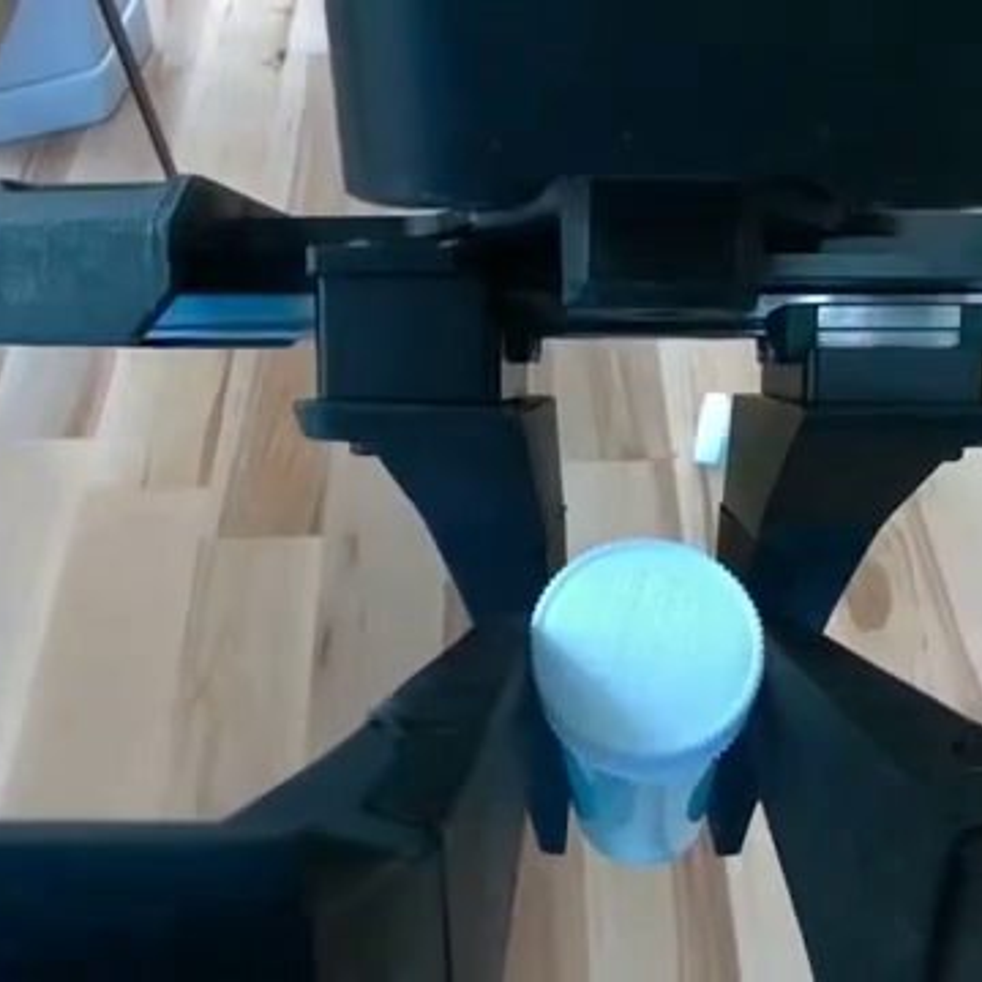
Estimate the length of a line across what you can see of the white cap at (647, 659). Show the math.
Physical size ≈ 2.5 cm
Edge pixels: (647, 541), (647, 770)
Apparent size = 770 − 541 = 229 px
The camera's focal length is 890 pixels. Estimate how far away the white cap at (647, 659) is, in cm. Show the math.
Depth = focal length × physical size / apparent size = 890 × 2.5 / 229 = 9.7 cm
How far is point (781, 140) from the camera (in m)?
0.077
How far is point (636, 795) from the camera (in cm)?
10.2
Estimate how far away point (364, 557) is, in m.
0.318
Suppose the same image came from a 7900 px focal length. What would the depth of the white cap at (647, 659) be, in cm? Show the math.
Depth = focal length × physical size / apparent size = 7900 × 2.5 / 229 = 86.2 cm
